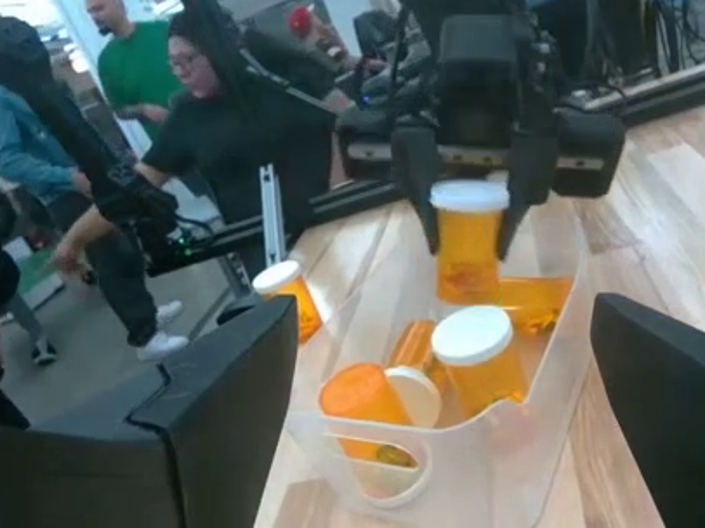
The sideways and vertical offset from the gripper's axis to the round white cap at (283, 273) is 4.4 inches left and 6.6 inches down.
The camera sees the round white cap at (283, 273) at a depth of 20.0 inches.
